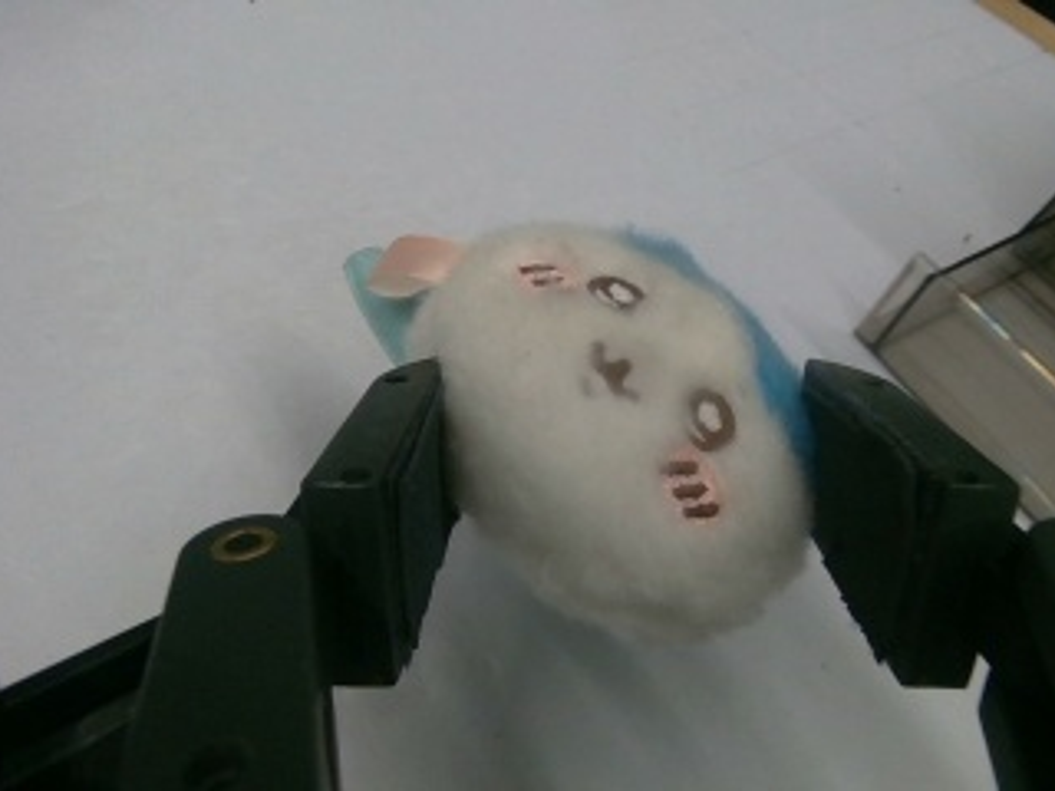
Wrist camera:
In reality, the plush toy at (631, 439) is 4.7 cm wide.
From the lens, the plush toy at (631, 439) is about 8.8 cm away.
